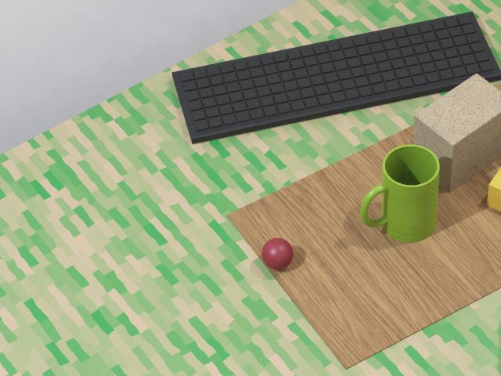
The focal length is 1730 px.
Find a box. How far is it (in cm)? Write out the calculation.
Position in the image: (462, 130)
Edge pixels: (442, 96), (488, 165)
Size in the image = sqrt((488 - 442)^2 + (165 - 96)^2) = 83 px
Actual size ≈ 11.4 cm
Distance = focal length * actual size / size in the image = 1730 * 11.4 / 83 = 237.6 cm
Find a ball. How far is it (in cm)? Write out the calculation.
Position in the image: (277, 253)
Edge pixels: (261, 253), (293, 253)
Size in the image = 293 - 261 = 32 px
Actual size ≈ 3.9 cm
Distance = focal length * actual size / size in the image = 1730 * 3.9 / 32 = 210.8 cm
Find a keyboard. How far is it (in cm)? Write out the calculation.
Position in the image: (333, 77)
Edge pixels: (182, 108), (488, 44)
Size in the image = sqrt((488 - 182)^2 + (108 - 44)^2) = 313 px
Actual size ≈ 43.4 cm
Distance = focal length * actual size / size in the image = 1730 * 43.4 / 313 = 239.9 cm
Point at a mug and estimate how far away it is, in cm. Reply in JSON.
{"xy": [406, 194], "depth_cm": 211.7}
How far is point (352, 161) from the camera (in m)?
2.28
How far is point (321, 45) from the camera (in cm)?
240.4
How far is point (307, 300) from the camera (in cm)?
213.6
